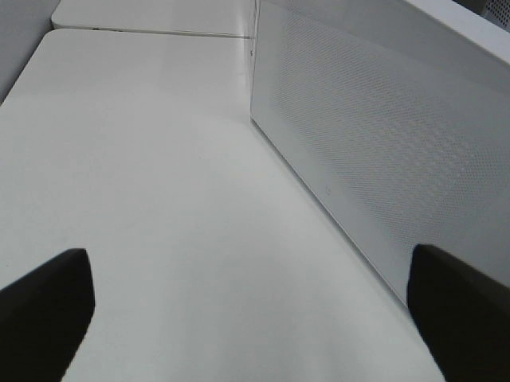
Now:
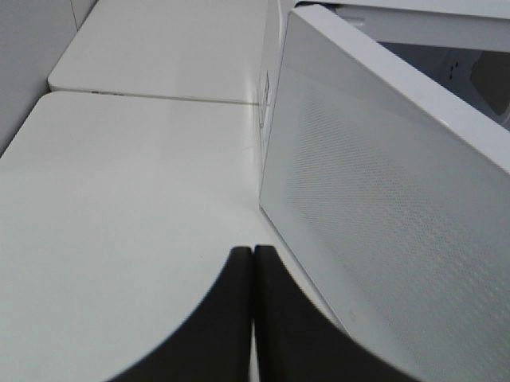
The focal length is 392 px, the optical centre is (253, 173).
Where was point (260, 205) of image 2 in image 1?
[252, 118]
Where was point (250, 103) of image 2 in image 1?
[242, 36]
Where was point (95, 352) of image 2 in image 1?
[111, 229]
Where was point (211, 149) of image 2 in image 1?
[206, 75]
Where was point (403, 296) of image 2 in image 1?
[368, 159]
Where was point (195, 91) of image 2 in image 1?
[189, 27]
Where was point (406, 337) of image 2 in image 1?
[371, 196]
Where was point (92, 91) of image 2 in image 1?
[92, 28]
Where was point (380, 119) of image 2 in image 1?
[345, 0]
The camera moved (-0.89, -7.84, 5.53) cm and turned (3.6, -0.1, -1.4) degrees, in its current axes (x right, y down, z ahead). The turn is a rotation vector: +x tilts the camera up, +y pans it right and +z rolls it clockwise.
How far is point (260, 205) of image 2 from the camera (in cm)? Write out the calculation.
Match in image 1: (252, 118)
Lens distortion: small
Corrected for the turn = (252, 118) rotated by (-3.6, 0.1, 1.4) degrees = (254, 143)
Shift in y = 143 - 205 = -62 px
Pixels from centre = 143 - 173 = -30 px
Depth = (focal length * move down - pixels from centre * move ahead) / shift = (392 * (-7.84) - (-30) * 5.53) / (-62) = (-3073.28 - (-165.9)) / (-62) = -2907.38 / (-62) = 46.9 cm
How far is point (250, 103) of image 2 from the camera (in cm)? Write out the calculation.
Match in image 1: (242, 36)
Lens distortion: small
Corrected for the turn = (242, 36) rotated by (-3.6, 0.1, 1.4) degrees = (246, 63)
Shift in y = 63 - 103 = -40 px
Pixels from centre = 63 - 173 = -110 px
Depth = (focal length * move down - pixels from centre * move ahead) / shift = (392 * (-7.84) - (-110) * 5.53) / (-40) = (-3073.28 - (-608.3)) / (-40) = -2464.98 / (-40) = 61.6 cm
